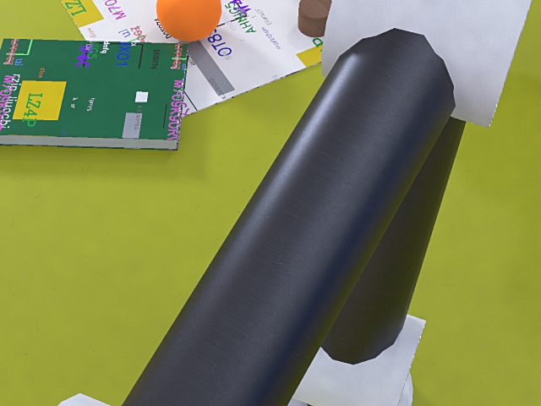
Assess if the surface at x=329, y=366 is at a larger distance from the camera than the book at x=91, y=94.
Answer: Nope
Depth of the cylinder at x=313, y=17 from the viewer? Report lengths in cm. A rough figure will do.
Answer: 107 centimeters
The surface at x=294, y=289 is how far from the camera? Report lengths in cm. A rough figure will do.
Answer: 45 centimeters
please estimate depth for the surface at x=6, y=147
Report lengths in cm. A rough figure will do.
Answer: 99 centimeters
